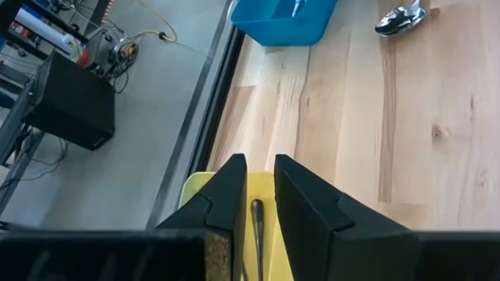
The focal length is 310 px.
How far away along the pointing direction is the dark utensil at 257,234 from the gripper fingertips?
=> Around 17.6 centimetres.
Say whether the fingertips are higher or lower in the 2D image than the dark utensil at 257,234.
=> Higher.
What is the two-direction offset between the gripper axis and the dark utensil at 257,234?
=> Right by 1.7 centimetres and down by 18.5 centimetres.
